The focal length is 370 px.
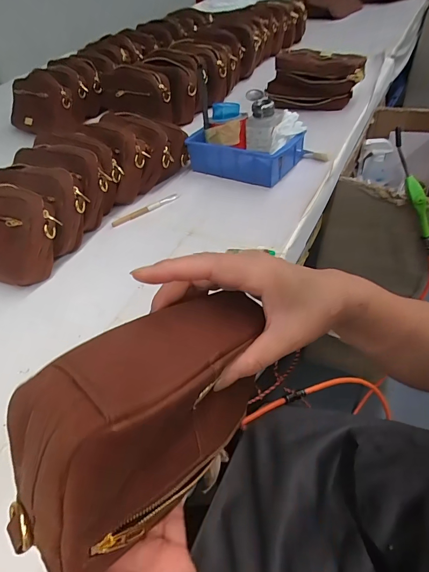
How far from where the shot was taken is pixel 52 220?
1.706 feet

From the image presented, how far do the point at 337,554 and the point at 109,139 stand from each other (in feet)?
2.254

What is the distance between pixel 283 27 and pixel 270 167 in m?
0.910

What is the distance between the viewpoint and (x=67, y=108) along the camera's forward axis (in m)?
0.942

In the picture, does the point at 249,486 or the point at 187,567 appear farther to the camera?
the point at 249,486

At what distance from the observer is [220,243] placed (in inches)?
22.70

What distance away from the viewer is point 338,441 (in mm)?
480

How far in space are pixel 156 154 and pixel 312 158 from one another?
0.302 meters

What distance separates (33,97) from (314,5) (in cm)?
159.9

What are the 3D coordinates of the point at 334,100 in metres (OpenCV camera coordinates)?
(0.294, -0.457, 0.900)

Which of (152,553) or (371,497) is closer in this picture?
(152,553)

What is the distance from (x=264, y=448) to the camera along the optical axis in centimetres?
51.1

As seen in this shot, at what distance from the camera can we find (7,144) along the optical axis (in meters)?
1.054

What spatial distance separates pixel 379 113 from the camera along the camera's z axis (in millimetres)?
1010

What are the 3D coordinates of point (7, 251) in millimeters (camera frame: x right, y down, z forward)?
(-295, -49, 521)

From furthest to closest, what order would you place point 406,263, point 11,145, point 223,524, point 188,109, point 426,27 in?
point 426,27 → point 11,145 → point 188,109 → point 406,263 → point 223,524

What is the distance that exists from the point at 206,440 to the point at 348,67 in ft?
2.978

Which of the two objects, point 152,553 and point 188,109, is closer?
point 152,553

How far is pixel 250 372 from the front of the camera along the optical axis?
244mm

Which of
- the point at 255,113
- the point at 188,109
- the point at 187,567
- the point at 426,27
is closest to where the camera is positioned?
the point at 187,567

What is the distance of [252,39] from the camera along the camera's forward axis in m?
1.189

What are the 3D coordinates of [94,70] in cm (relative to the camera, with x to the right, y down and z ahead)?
(-34.1, -61.5, 104.2)

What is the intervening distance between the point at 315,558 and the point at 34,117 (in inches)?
43.15
